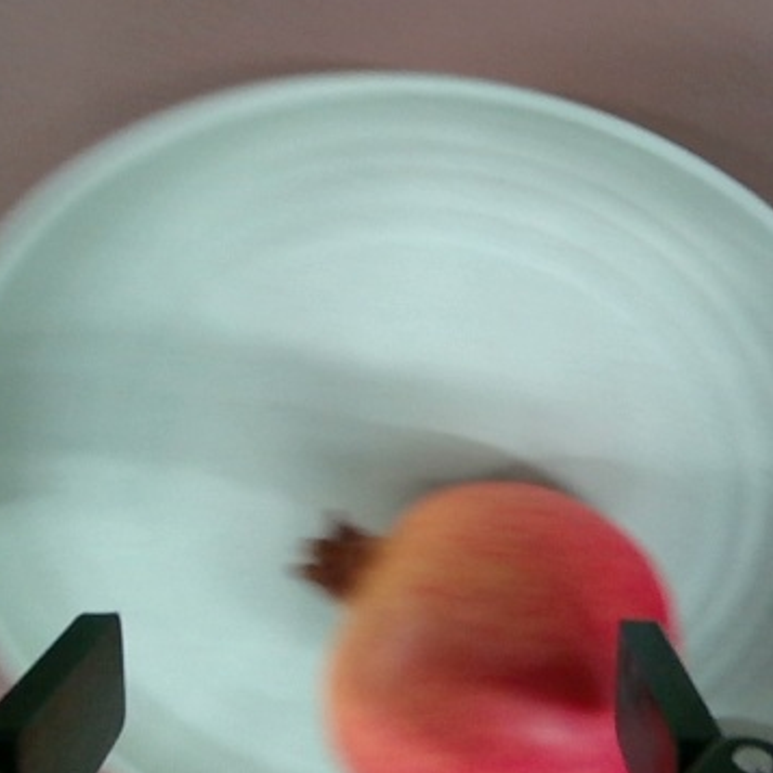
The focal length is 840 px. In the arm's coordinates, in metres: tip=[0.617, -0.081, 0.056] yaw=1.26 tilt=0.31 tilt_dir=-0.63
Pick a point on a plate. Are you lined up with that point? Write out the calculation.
Plate: pixel (278, 289)
Spot straight below the gripper: (376, 637)
Offset right in the picture ≈ -0.029 m
Offset up in the picture ≈ 0.053 m
Picture right, in the arm's axes = (cos(yaw), sin(yaw)) = (cos(1.26), sin(1.26)) = (0.306, 0.952)
Picture up, in the arm's axes = (-sin(yaw), cos(yaw)) = (-0.952, 0.306)
Move = offset right · picture right + offset up · picture up = -0.029 · (0.306, 0.952) + 0.053 · (-0.952, 0.306) = (-0.059, -0.011) m
New position = tip + move = (0.617, -0.081) + (-0.059, -0.011) = (0.558, -0.092) m
Length of the move = √((-0.059)² + (-0.011)²) = 0.060 m
Lined up (within 0.02 m)? 0.060 ≥ 0.02, so no
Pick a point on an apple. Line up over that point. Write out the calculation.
Apple: pixel (490, 678)
Spot straight below the gripper: (376, 637)
Offset right in the picture ≈ 0.022 m
Offset up in the picture ≈ 0.003 m
Picture right, in the arm's axes = (cos(yaw), sin(yaw)) = (cos(1.26), sin(1.26)) = (0.306, 0.952)
Picture up, in the arm's axes = (-sin(yaw), cos(yaw)) = (-0.952, 0.306)
Move = offset right · picture right + offset up · picture up = 0.022 · (0.306, 0.952) + 0.003 · (-0.952, 0.306) = (0.004, 0.022) m
New position = tip + move = (0.617, -0.081) + (0.004, 0.022) = (0.621, -0.059) m
Length of the move = √(0.004² + 0.022²) = 0.022 m
Lined up before moving (within 0.02 m)? 0.022 ≥ 0.02, so no
